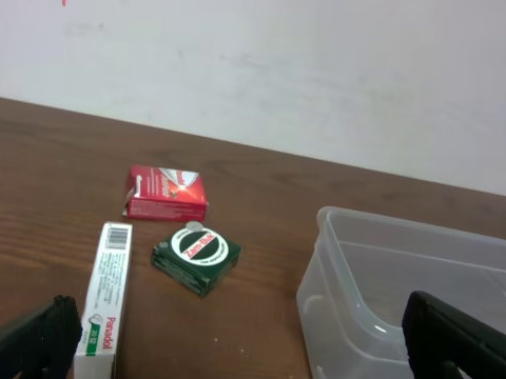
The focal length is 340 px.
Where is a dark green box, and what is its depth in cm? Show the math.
Position in the image: (196, 256)
Opposite edges: (169, 238), (225, 274)
Apparent size = √((225 − 169)² + (274 − 238)²) = 67 px
Real size ≈ 6.4 cm
Distance = focal length × real size ÷ apparent size = 340 × 6.4 ÷ 67 = 32.5 cm
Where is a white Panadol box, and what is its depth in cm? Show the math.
Position in the image: (100, 321)
Opposite edges: (85, 298), (123, 304)
Apparent size = √((123 − 85)² + (304 − 298)²) = 38 px
Real size ≈ 2.5 cm
Distance = focal length × real size ÷ apparent size = 340 × 2.5 ÷ 38 = 22.4 cm
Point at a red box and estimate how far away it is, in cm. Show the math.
Position in the image: (166, 193)
Opposite edges: (126, 190), (205, 196)
Apparent size = √((205 − 126)² + (196 − 190)²) = 79 px
Real size ≈ 8.8 cm
Distance = focal length × real size ÷ apparent size = 340 × 8.8 ÷ 79 = 37.9 cm
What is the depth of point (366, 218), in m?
0.292
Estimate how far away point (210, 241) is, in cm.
34.1
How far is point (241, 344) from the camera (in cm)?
28.2
